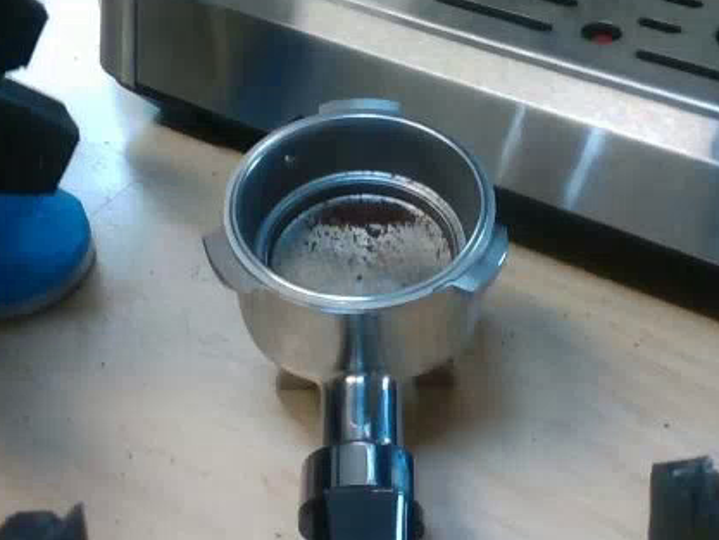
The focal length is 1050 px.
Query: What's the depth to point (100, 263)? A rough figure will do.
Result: 32 cm
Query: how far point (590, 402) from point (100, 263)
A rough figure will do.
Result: 15 cm
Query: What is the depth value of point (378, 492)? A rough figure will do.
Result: 21 cm
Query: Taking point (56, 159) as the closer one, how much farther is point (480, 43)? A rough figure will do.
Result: 4 cm
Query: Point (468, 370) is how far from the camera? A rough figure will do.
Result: 28 cm
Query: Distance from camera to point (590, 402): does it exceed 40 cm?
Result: no
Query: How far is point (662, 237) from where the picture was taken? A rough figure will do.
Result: 27 cm
